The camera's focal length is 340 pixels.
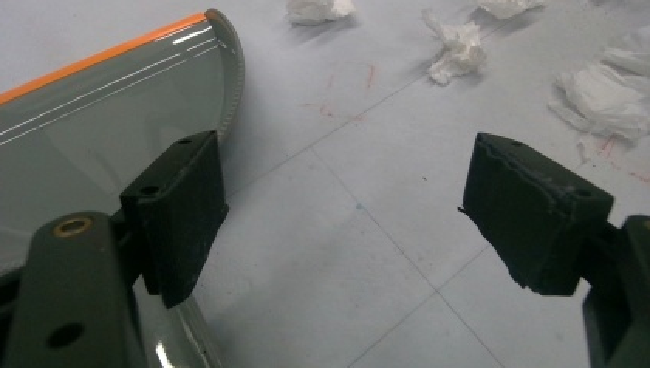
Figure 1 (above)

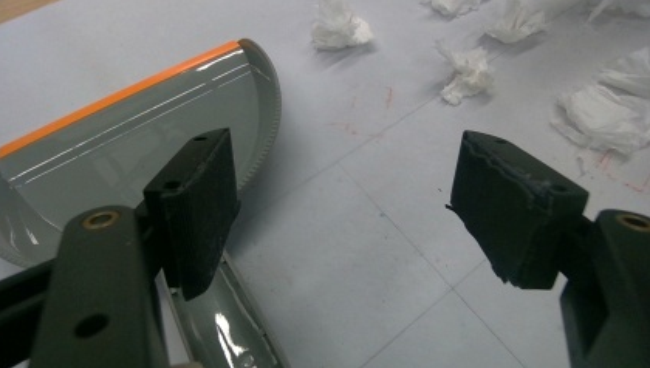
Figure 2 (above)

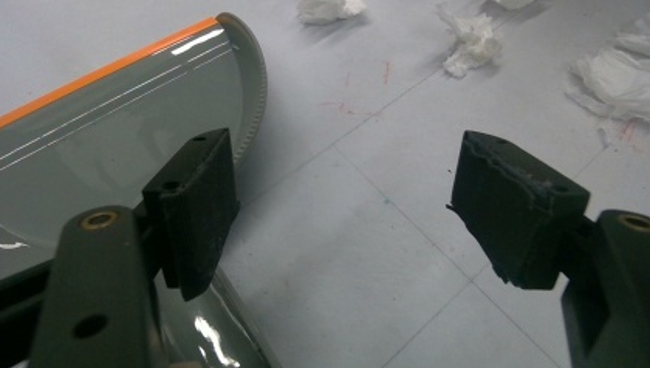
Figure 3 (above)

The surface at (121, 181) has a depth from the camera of 18 cm.
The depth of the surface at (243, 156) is 14 cm.
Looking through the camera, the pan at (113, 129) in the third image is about 19 cm away.
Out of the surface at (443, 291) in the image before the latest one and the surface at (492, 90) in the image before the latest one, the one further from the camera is the surface at (492, 90) in the image before the latest one.
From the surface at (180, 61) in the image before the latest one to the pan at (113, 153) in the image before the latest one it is 9 cm.
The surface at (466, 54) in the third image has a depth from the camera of 20 cm.
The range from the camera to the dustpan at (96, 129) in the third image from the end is 19 cm.
